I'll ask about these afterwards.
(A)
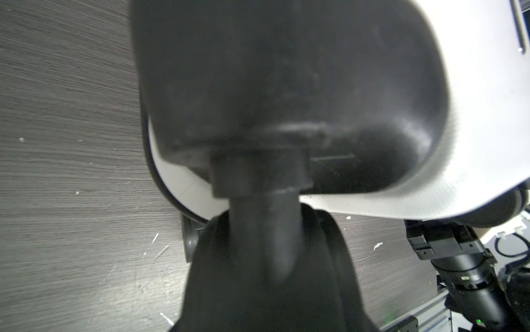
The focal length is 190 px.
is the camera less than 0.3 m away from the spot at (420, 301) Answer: nope
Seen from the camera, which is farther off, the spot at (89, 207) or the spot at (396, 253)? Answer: spot at (396, 253)
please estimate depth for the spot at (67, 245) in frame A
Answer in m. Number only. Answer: 0.170
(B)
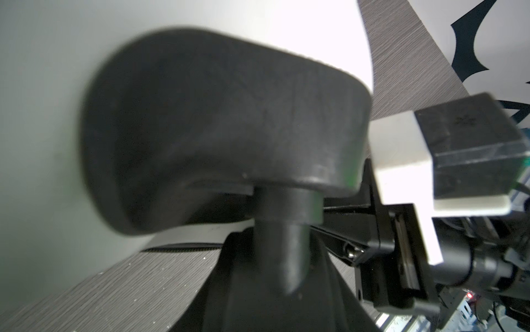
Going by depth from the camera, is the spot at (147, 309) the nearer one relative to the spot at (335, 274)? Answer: nope
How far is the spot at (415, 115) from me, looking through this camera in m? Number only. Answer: 0.086
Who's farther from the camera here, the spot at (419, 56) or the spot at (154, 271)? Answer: spot at (419, 56)
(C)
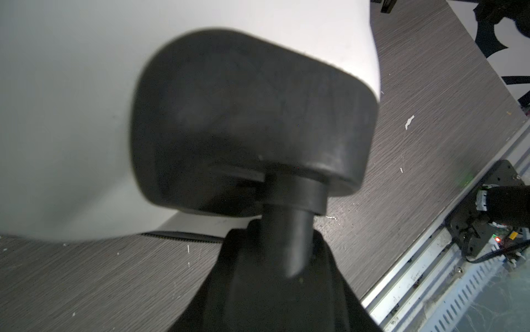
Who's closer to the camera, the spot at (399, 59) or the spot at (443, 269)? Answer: spot at (443, 269)
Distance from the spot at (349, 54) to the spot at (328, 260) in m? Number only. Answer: 0.062
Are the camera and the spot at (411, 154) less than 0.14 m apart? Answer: nope
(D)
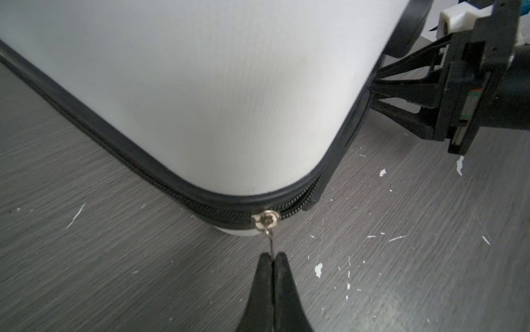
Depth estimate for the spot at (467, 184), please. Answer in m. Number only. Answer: 0.233
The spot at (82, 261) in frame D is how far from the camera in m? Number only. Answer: 0.163
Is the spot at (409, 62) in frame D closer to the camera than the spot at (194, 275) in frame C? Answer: yep
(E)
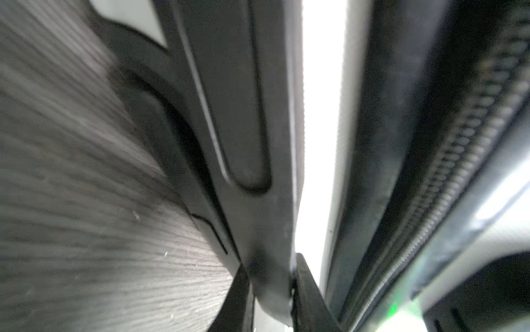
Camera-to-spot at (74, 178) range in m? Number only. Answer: 0.062
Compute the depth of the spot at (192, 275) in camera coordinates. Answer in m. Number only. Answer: 0.128
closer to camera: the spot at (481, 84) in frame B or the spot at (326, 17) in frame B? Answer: spot at (326, 17) in frame B
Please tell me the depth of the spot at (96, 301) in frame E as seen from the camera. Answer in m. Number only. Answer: 0.071
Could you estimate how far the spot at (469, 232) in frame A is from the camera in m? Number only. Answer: 0.228
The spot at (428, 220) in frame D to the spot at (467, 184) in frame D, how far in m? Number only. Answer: 0.086
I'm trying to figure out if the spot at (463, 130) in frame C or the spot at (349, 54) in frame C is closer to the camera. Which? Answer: spot at (349, 54) in frame C
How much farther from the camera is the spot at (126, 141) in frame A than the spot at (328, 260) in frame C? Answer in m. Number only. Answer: 0.133
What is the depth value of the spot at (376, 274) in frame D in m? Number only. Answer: 0.175
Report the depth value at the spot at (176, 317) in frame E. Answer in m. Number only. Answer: 0.115
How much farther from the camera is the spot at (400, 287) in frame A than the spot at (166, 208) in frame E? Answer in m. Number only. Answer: 0.332
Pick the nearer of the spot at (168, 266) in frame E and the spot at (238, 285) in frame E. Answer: spot at (238, 285) in frame E
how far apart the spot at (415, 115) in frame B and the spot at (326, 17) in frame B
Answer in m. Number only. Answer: 0.066
